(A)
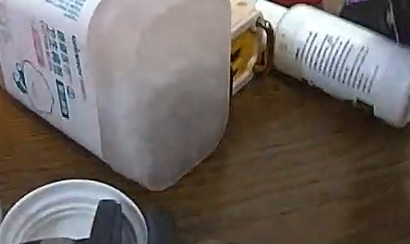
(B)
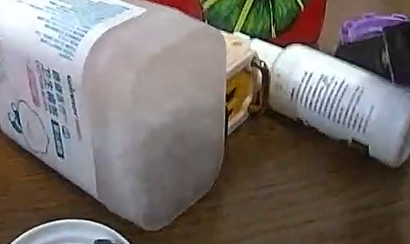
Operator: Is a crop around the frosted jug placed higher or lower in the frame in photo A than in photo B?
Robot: higher
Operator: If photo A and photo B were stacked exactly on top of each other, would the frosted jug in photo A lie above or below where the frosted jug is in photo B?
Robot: above
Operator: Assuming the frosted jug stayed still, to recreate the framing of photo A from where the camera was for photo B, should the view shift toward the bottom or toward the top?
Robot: toward the bottom
